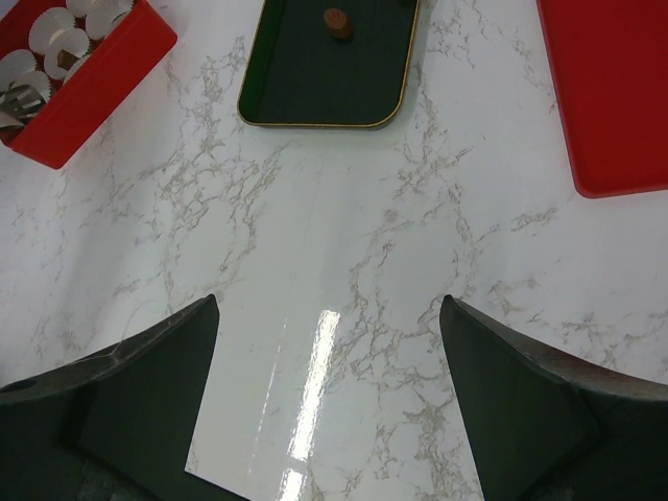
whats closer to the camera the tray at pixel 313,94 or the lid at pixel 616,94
lid
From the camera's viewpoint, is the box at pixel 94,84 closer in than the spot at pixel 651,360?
No
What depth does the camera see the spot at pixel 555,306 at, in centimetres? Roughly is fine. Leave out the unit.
33
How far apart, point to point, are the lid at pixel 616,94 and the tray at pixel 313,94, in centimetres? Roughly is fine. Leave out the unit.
28
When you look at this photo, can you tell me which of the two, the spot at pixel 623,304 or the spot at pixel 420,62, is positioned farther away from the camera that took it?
spot at pixel 420,62
